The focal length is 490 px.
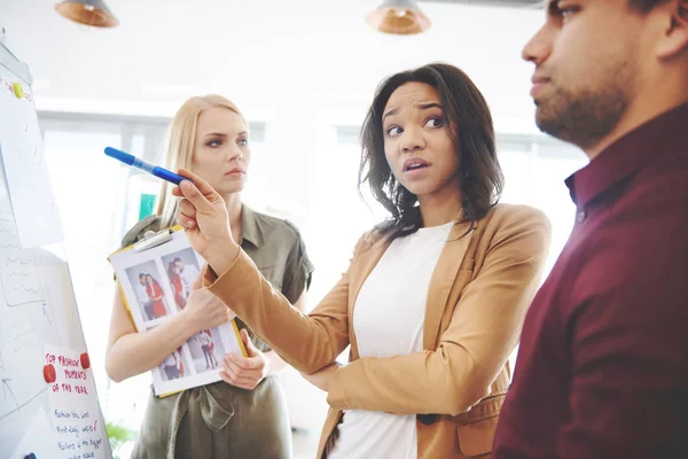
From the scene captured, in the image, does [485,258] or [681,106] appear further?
[485,258]

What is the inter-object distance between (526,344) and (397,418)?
0.39 m

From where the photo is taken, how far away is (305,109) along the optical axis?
3268 millimetres

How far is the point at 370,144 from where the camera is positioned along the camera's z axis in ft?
3.76

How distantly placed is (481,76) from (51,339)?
3.03m

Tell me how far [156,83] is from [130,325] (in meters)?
2.38

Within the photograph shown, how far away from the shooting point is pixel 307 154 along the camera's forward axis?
324 centimetres

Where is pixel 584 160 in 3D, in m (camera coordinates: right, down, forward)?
(1.77, -0.51, 3.64)

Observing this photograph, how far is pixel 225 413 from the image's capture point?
1.17 m

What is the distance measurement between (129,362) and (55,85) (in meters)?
2.69

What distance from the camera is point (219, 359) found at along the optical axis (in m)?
1.15

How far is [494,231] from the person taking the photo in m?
0.91

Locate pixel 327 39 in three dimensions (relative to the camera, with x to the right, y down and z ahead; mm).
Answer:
(-109, -1247, 3238)

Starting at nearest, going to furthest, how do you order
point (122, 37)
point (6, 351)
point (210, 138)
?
point (6, 351) → point (210, 138) → point (122, 37)

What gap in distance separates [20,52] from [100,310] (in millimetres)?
1696

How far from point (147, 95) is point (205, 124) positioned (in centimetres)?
216

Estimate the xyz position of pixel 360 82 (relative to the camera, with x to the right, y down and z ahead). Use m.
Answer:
(0.11, -0.98, 3.27)

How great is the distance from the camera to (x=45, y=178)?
1.15 meters

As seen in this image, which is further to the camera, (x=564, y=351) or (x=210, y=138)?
(x=210, y=138)

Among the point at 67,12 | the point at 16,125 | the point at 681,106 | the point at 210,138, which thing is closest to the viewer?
the point at 681,106

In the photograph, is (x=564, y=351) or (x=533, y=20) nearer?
(x=564, y=351)

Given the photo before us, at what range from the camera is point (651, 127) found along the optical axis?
18.9 inches

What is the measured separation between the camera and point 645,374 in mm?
385
